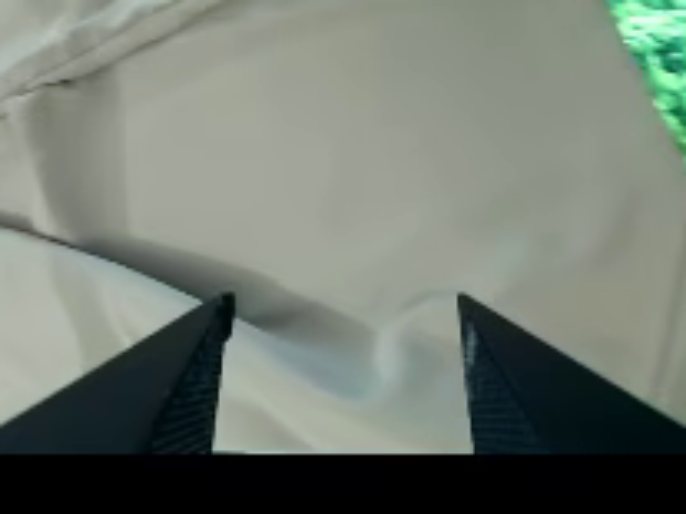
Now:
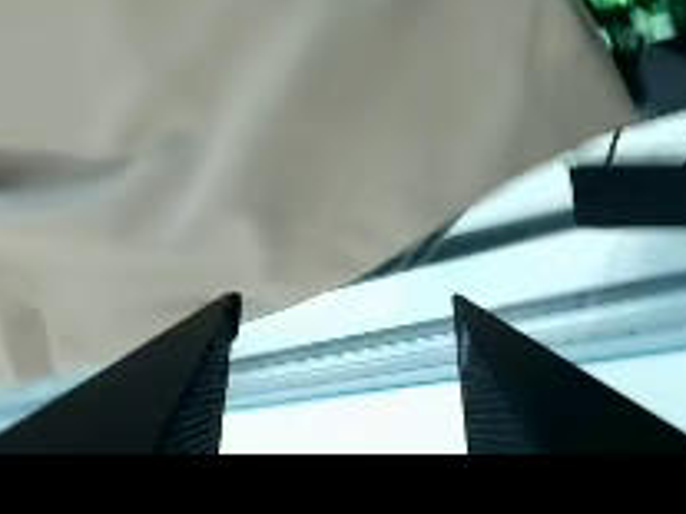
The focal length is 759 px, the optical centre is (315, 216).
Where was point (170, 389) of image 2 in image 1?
on the gripper
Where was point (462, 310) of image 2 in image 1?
on the gripper
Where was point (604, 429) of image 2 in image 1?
on the gripper
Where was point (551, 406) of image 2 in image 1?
on the gripper
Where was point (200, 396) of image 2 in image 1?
on the gripper
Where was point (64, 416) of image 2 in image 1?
on the gripper
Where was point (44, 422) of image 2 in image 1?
on the gripper
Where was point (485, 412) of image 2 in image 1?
on the gripper
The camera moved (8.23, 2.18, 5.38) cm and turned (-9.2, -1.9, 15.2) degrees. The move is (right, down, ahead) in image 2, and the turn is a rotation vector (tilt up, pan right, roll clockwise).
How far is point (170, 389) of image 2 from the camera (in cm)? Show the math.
Same point in image 1: it moves with the camera, so can't triangulate
Depth ≈ 12.0 cm
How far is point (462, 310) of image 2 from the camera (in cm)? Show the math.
Same point in image 1: it moves with the camera, so can't triangulate
Depth ≈ 15.9 cm
